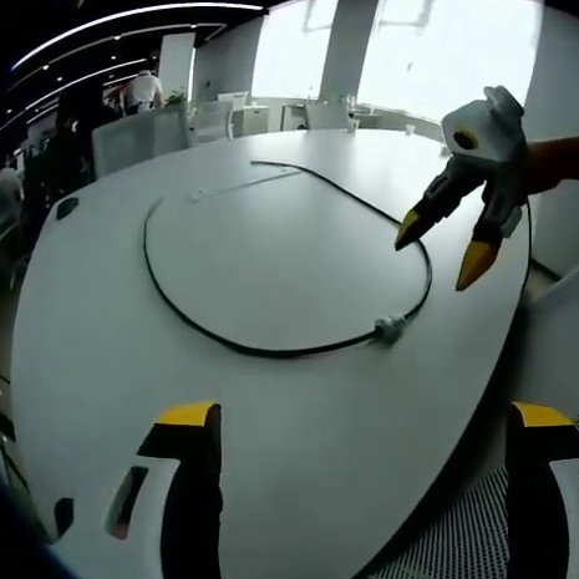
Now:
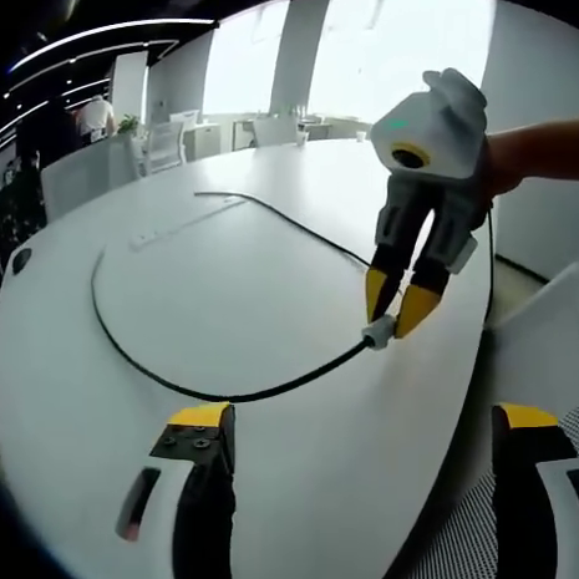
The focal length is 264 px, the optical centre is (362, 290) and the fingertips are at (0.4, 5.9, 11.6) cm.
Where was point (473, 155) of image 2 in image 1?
[510, 147]
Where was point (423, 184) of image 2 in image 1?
[467, 166]
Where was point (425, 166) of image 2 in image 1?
[475, 149]
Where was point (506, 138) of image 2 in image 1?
[542, 146]
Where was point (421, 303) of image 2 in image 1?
[481, 256]
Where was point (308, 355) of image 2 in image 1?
[352, 317]
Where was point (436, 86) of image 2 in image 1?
[490, 96]
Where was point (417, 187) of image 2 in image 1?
[463, 167]
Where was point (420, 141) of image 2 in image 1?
[474, 130]
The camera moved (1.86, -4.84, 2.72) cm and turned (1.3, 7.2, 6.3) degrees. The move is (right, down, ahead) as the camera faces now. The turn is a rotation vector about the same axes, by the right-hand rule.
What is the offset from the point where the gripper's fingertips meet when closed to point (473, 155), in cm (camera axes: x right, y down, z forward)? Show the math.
Match in image 1: (510, 147)
Lens distortion: too large to triangulate
Estimated depth ≈ 14.8 cm
Right of the camera ≈ 7.4 cm
Down from the camera ≈ -9.0 cm
Offset = (right, down, depth) - fingertips = (7.4, -9.0, 14.8) - (0.4, 5.9, 11.6) = (7.0, -14.9, 3.2) cm
Between the fingers? no
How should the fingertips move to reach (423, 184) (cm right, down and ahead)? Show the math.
Match in image 1: (467, 166)
Lens distortion: too large to triangulate
Estimated depth ≈ 19.8 cm
Right of the camera ≈ 5.0 cm
Down from the camera ≈ -8.6 cm
Offset = (right, down, depth) - fingertips = (5.0, -8.6, 19.8) - (0.4, 5.9, 11.6) = (4.6, -14.5, 8.2) cm
Between the fingers? no
